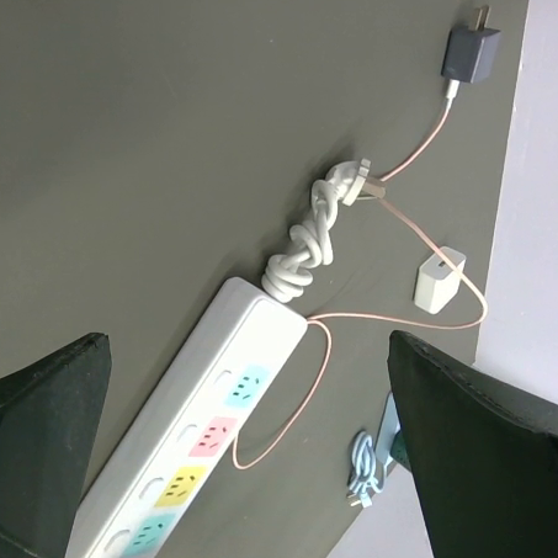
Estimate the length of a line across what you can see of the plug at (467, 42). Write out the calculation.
Actual size ≈ 3.8 cm
Endpoints: (448, 38), (496, 48)
Size in pixels = √((496 - 448)² + (48 - 38)²) = 49 px
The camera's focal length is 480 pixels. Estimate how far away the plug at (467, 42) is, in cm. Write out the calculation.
Distance = focal length × actual size / size in pixels = 480 × 3.8 / 49 = 37.2 cm
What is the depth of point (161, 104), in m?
0.221
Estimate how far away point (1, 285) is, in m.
0.207
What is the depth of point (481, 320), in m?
0.879
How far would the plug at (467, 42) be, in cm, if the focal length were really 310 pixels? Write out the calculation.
Distance = focal length × actual size / size in pixels = 310 × 3.8 / 49 = 24.0 cm
